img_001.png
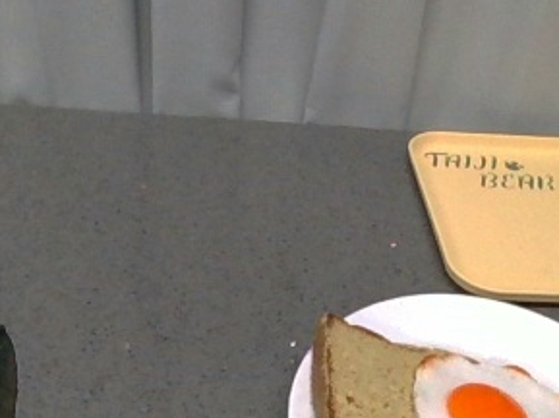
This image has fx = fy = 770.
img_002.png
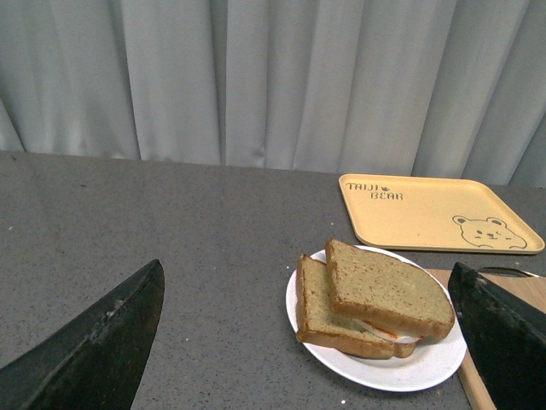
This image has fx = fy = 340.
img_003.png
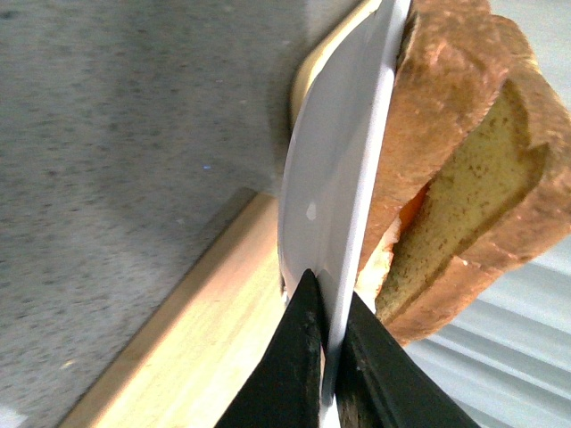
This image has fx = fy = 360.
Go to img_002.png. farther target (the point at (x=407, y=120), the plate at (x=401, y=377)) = The point at (x=407, y=120).
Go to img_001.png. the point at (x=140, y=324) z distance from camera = 19.3in.
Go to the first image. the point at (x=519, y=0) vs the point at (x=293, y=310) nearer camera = The point at (x=293, y=310).
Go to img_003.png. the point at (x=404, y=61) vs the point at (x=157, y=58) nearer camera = The point at (x=404, y=61).
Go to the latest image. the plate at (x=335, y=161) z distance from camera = 3.3in.
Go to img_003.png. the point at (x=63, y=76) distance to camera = 4.5in.
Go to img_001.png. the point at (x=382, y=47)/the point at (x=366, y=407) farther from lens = The point at (x=382, y=47).
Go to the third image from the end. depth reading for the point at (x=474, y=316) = 18.7in.
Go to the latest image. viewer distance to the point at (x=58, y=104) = 4.5in.
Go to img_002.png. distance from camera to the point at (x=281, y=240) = 21.1in.
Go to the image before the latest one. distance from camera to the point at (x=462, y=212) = 25.3in.
